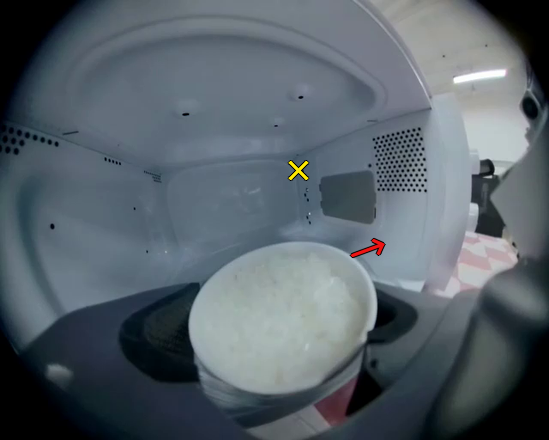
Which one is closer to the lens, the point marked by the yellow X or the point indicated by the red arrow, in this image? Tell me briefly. Looks like the point indicated by the red arrow.
